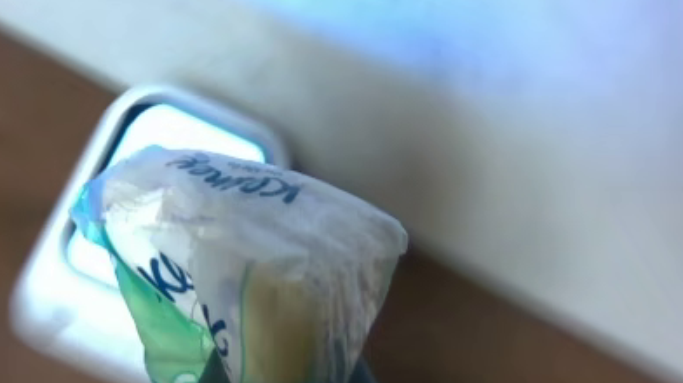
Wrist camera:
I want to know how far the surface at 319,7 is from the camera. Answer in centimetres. 26 centimetres
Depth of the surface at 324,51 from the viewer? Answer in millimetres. 280 millimetres
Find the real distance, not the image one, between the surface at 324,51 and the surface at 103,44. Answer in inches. 5 inches
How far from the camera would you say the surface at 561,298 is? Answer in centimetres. 38 centimetres
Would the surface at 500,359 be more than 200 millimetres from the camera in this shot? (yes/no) yes
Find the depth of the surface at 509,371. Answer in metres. 0.36 metres
